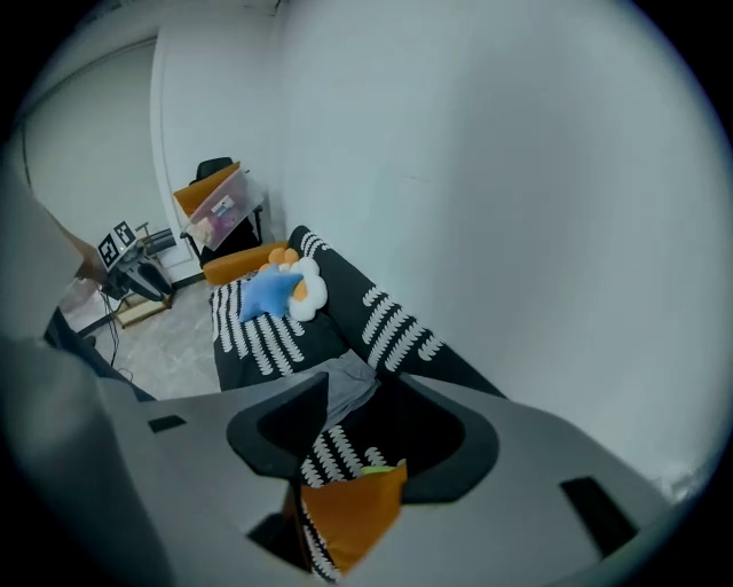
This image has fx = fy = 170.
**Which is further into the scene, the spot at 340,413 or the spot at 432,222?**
spot at 340,413

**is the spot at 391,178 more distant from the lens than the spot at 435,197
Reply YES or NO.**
YES

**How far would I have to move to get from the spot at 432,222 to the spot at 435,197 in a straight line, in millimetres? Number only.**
61

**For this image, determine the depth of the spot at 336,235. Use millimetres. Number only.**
782

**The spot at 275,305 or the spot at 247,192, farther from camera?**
spot at 247,192

